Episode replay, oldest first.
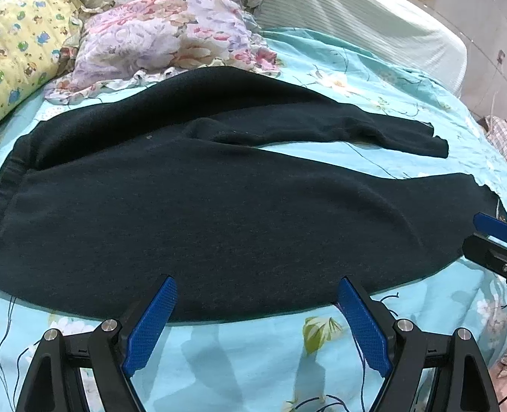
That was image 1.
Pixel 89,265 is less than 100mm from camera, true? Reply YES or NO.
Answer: NO
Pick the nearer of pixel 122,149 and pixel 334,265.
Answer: Pixel 334,265
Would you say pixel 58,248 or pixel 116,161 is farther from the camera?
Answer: Pixel 116,161
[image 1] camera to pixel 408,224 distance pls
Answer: 197mm
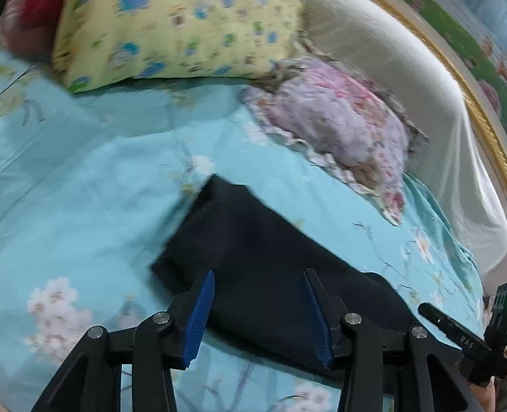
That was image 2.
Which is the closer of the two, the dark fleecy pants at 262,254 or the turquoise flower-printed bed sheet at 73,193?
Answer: The turquoise flower-printed bed sheet
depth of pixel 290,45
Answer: 434mm
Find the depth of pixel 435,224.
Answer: 585mm
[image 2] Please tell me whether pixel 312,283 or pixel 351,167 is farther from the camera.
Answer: Pixel 351,167
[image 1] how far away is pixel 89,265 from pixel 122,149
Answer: 132mm
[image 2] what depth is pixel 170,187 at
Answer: 224mm
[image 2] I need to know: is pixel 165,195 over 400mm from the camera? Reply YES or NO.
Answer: NO
